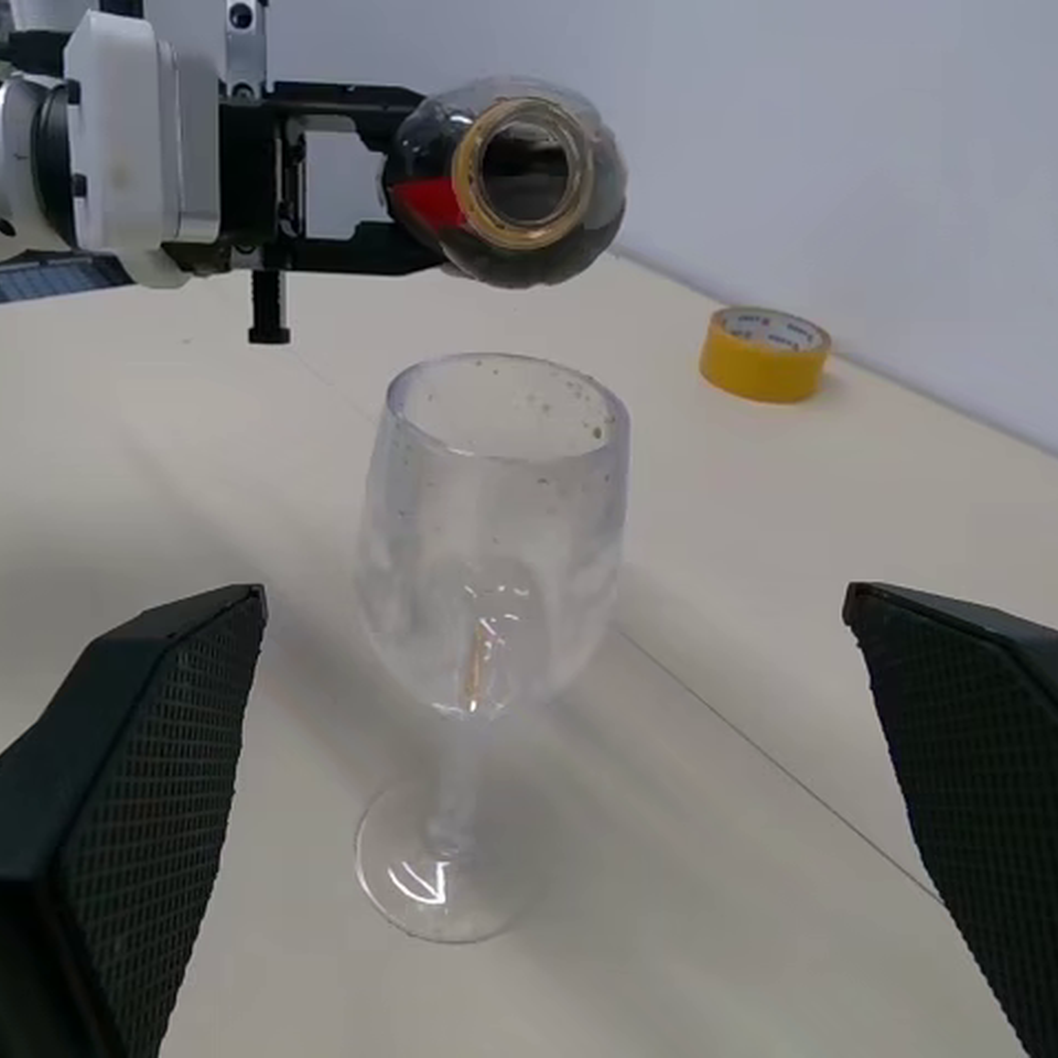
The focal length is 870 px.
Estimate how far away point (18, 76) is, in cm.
24.6
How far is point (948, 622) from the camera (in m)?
0.083
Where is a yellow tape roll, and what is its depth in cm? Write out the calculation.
Pixel: (765, 353)
Endpoints: (708, 340), (821, 371)
Size in pixels = sqrt((821 - 708)^2 + (371 - 340)^2) = 117 px
True size ≈ 8.0 cm
Depth = focal length * true size / size in pixels = 870 * 8.0 / 117 = 59.5 cm
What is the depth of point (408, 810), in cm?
31.8
